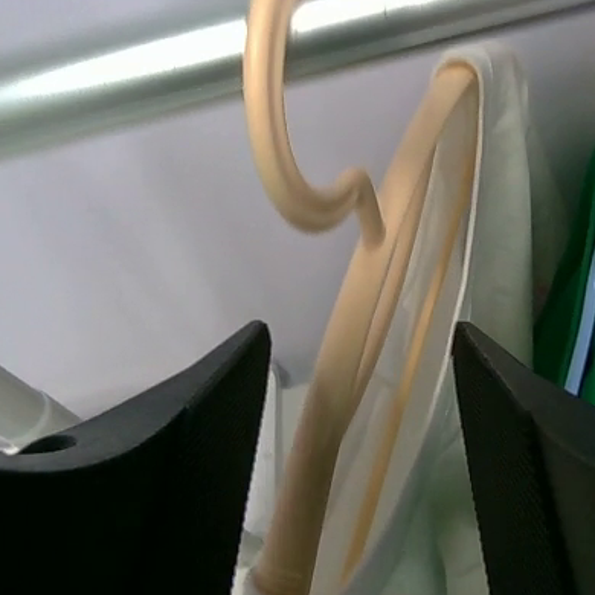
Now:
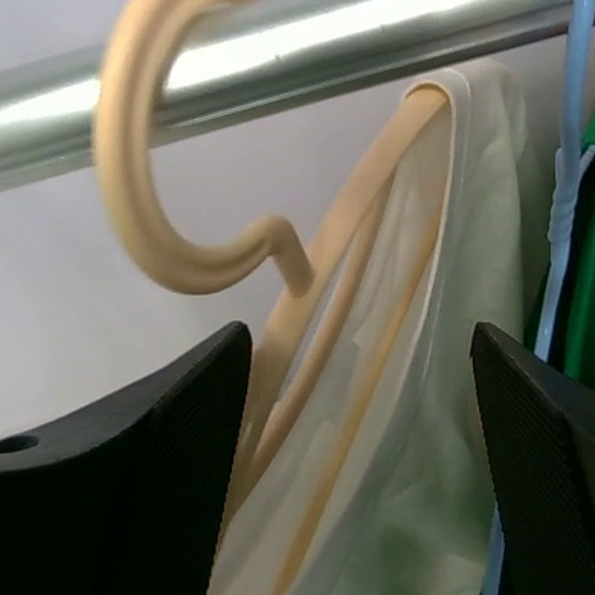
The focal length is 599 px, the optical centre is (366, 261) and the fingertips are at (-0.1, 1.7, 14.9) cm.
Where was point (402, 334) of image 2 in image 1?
[440, 305]
